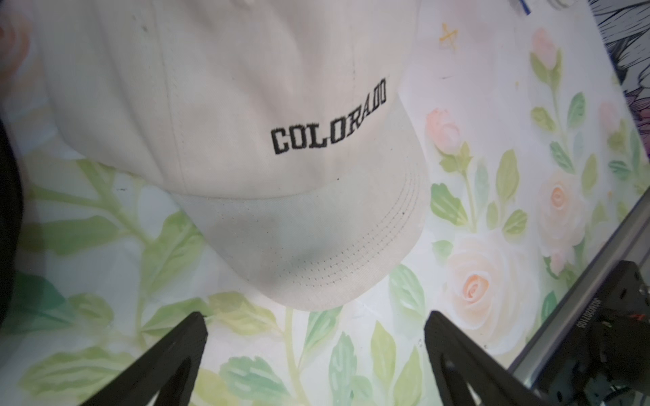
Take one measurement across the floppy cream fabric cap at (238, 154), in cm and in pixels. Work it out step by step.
Physical size: about 23.2 cm
Opposite edges: (85, 154), (421, 154)
Size in the image = 421 - 85 = 336 px
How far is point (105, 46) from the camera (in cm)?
8.7
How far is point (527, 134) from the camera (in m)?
0.24
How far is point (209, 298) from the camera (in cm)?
14.4
